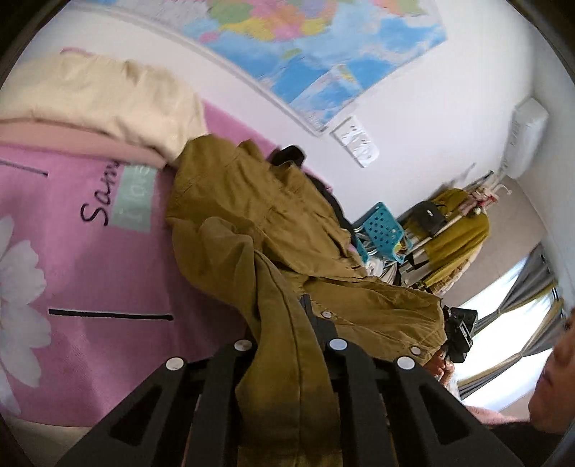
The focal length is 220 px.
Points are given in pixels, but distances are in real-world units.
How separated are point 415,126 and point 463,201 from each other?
676 millimetres

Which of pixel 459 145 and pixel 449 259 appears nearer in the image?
pixel 459 145

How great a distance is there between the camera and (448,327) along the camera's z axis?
45.0 cm

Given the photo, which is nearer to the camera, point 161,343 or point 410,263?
point 161,343

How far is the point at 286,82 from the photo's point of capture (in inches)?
16.49

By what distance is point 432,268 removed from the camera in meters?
1.094

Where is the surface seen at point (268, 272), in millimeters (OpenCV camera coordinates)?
(-10, 14, 114)

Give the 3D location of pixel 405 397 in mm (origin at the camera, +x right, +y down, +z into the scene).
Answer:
(37, 48, 50)

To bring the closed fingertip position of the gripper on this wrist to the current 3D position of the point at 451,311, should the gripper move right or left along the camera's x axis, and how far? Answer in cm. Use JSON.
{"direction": "right", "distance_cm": 45.8}

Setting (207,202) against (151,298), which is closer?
(151,298)

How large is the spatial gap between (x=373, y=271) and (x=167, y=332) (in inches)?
42.72

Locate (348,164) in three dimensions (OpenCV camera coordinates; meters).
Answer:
(0.223, -0.296, 0.756)

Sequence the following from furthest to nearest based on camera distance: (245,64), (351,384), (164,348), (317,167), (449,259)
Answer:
(449,259) > (317,167) > (245,64) > (164,348) > (351,384)

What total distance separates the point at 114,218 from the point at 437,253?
138.9cm

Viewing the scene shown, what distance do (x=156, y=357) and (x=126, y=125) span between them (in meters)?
0.242

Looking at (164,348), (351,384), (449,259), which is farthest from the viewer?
(449,259)

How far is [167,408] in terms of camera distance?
0.150ft

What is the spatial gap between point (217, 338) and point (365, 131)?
2.388 ft

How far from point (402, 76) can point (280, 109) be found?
1.374ft

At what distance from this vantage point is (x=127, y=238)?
0.182m

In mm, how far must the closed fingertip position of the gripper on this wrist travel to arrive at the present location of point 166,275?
140

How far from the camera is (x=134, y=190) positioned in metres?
0.213

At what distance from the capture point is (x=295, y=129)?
0.565 meters

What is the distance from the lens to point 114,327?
13.4 centimetres

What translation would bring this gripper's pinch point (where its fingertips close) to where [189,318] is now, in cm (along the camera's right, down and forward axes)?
(-9.6, 3.7, 6.4)

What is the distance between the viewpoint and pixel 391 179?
91.7cm

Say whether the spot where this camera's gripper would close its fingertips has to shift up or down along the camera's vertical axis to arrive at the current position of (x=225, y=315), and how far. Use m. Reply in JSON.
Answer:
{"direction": "down", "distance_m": 0.041}
